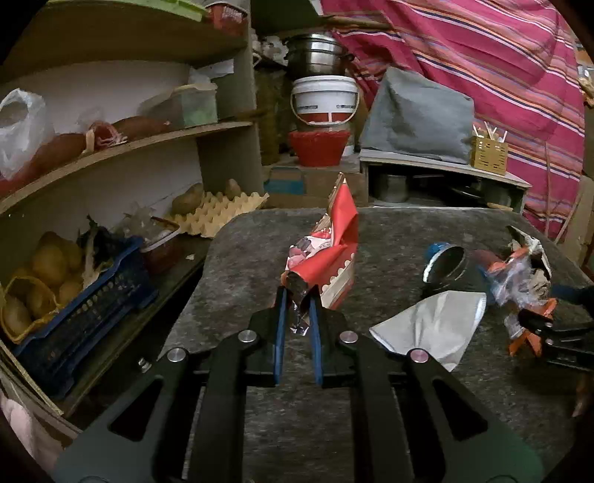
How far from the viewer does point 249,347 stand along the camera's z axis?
67mm

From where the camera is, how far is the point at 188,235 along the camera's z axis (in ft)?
1.989

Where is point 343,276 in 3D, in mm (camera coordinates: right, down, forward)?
(25, 21, 121)

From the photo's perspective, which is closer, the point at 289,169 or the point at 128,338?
the point at 128,338

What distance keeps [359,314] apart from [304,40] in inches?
41.31

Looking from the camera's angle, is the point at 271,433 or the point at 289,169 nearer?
the point at 271,433

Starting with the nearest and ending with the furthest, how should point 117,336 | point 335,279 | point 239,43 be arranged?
point 335,279 < point 117,336 < point 239,43

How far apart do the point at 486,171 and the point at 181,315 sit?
3.340 feet

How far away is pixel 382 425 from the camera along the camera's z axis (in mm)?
36

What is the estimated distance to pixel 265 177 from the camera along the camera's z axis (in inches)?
31.08

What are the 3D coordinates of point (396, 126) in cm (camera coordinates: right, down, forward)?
(41.1, -45.6, 80.5)

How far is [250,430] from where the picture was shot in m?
0.125

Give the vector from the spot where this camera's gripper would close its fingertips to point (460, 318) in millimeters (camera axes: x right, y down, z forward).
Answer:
(134, 31, 14)

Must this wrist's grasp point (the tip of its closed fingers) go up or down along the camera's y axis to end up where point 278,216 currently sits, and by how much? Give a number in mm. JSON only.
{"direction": "up", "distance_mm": 74}

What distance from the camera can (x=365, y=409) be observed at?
41 mm

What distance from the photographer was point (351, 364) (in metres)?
0.062

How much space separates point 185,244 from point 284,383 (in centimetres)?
50.5

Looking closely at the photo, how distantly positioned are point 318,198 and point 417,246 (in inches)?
18.17

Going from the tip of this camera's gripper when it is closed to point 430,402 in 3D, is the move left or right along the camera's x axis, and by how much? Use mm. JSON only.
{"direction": "right", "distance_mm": 34}

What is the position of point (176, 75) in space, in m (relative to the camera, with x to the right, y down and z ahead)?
(-0.405, -0.545, 0.552)

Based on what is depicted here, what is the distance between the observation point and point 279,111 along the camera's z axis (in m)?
0.966

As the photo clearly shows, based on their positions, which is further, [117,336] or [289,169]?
[289,169]

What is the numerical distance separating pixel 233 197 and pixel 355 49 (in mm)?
981

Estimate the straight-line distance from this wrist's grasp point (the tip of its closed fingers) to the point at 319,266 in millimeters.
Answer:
35

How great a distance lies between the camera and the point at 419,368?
5.3cm

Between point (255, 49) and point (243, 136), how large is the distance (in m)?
0.432

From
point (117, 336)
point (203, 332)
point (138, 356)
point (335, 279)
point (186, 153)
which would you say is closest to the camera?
point (335, 279)
